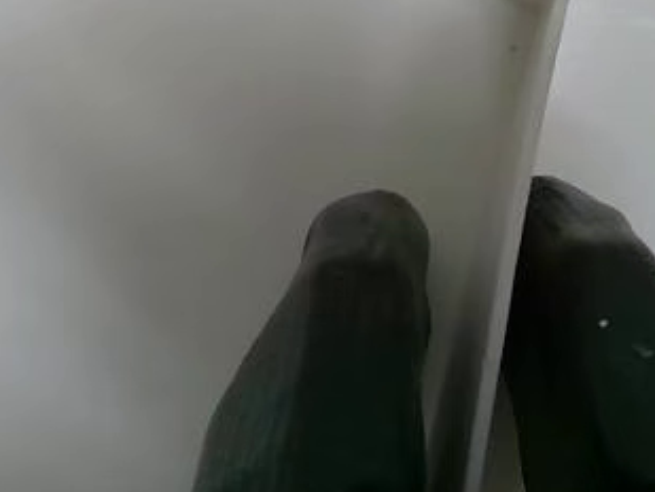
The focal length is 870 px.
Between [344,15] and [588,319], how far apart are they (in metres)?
0.070

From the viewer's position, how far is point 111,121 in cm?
12.3

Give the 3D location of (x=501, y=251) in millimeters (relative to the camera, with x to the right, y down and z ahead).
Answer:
(16, 0, 81)

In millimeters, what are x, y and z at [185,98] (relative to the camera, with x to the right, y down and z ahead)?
(-20, -21, 123)

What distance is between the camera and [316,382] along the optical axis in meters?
0.065

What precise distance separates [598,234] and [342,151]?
4.8 centimetres

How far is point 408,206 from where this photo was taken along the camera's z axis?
86 mm

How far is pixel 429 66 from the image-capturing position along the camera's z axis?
0.117 m

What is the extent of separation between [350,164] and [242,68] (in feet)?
0.075

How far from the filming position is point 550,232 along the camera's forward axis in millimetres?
75

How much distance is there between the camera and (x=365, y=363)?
0.065 metres

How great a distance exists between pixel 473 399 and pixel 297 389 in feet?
0.070

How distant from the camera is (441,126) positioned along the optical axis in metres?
0.114

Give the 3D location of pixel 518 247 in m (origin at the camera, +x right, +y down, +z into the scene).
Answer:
(0.017, 0.000, 0.078)

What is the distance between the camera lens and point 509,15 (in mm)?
116

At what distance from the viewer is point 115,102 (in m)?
0.124
